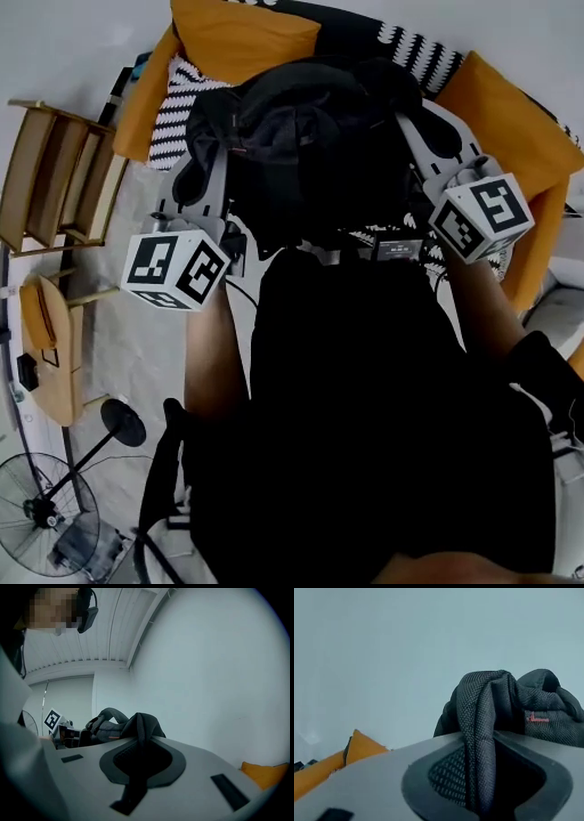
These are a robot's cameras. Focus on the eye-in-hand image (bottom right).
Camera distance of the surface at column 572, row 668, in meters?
0.530 meters.
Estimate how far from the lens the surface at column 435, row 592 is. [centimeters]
I'd estimate 65.1 centimeters.
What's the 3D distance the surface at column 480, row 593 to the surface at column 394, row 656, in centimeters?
Approximately 62.7 centimeters.
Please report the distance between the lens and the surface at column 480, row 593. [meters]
It's about 0.588 meters away.
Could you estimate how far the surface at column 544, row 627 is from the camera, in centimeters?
Somewhere near 52.7 centimeters.
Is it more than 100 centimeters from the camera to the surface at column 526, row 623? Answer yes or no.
No.
